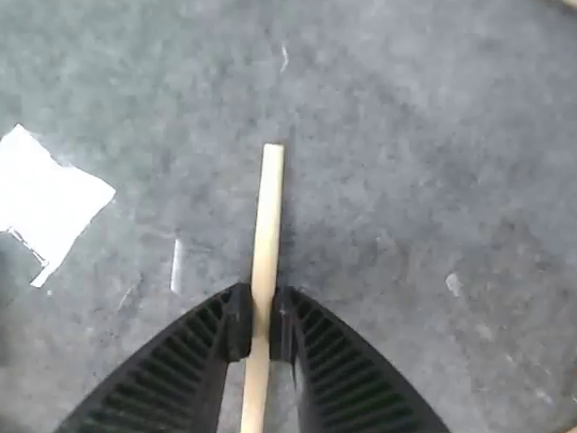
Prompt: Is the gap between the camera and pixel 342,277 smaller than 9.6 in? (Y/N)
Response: Y

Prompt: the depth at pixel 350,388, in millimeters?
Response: 92 mm

